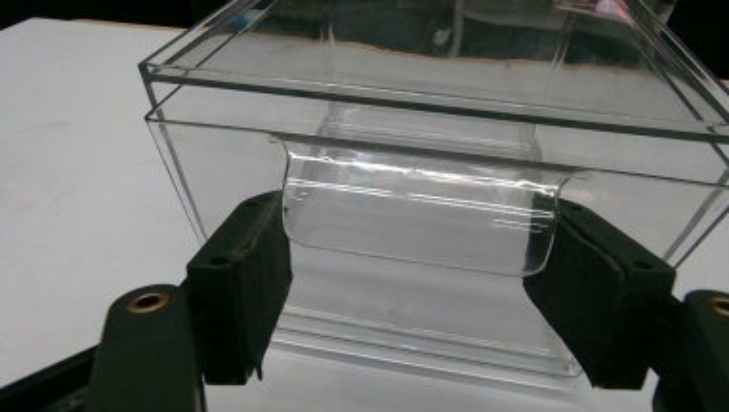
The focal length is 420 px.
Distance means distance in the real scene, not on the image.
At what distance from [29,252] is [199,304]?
7.93 inches

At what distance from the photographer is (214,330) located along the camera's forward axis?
0.238 feet

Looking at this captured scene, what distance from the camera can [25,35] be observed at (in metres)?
0.421

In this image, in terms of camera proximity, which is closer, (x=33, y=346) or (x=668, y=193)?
(x=668, y=193)

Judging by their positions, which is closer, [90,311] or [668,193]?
[668,193]

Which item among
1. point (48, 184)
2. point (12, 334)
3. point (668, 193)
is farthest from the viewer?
point (48, 184)

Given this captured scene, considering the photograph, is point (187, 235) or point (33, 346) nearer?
point (33, 346)

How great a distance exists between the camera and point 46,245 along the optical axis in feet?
0.712

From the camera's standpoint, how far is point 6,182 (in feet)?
0.835

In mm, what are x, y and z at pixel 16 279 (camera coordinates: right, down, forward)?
(-167, 35, 201)

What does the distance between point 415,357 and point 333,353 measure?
0.034m

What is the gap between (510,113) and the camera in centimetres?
8.3

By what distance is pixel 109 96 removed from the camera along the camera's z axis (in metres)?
0.334

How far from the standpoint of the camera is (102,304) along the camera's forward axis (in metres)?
0.191

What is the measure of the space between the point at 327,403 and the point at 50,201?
0.666 ft

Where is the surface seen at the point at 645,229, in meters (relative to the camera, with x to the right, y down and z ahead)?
(0.063, 0.005, 0.090)

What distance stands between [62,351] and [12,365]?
17mm

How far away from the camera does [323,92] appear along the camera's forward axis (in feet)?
0.290

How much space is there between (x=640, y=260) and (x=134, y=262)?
215 mm

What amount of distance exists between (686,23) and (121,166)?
6.973ft

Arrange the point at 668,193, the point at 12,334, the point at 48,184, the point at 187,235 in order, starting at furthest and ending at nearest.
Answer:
the point at 48,184 → the point at 187,235 → the point at 12,334 → the point at 668,193

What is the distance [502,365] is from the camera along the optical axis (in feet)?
0.556

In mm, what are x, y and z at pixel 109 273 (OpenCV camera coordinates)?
(-124, 33, 204)
